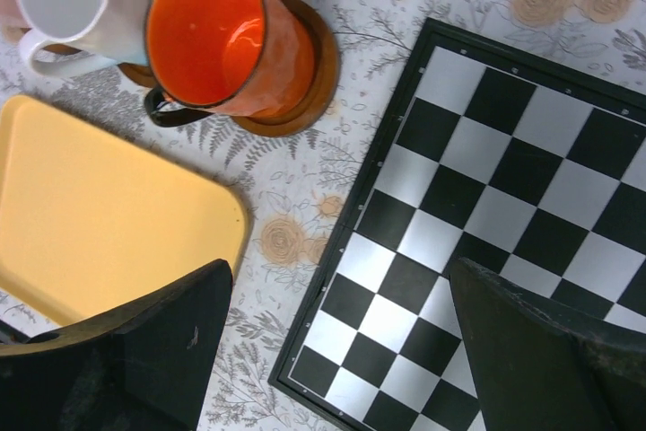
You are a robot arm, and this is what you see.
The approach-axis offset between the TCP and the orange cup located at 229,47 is 0.224 m.
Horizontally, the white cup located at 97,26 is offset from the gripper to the left.
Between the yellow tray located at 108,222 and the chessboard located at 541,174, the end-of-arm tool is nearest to the chessboard.
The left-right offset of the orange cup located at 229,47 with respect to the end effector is 0.091 m left.
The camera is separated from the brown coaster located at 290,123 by 0.312 m.
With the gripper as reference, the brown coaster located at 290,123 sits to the left.
